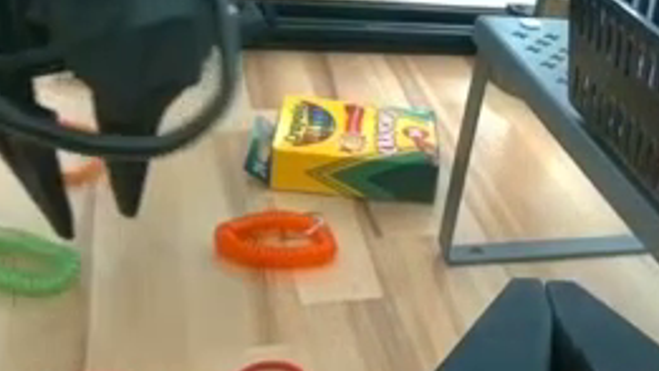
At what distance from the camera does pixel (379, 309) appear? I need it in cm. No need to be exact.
About 40 centimetres.

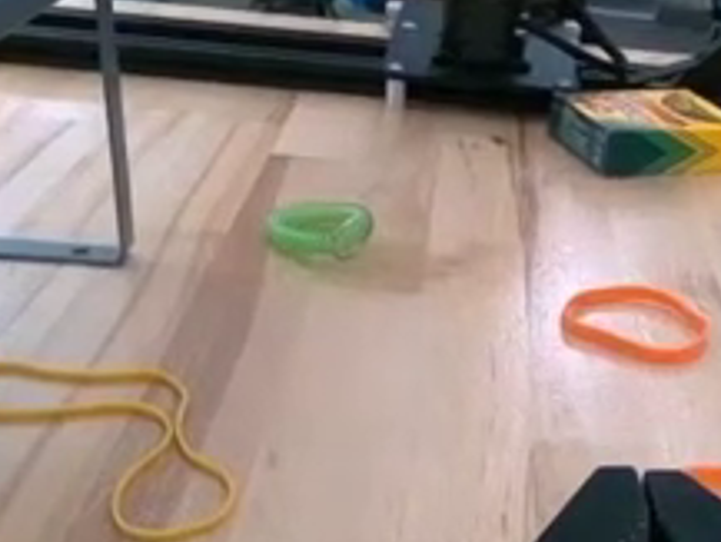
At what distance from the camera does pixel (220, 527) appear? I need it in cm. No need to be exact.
About 33 centimetres.

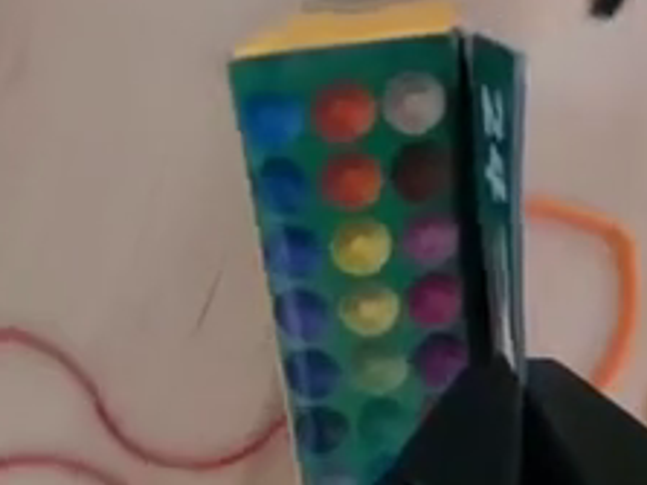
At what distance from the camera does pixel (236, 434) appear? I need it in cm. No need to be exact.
About 24 centimetres.

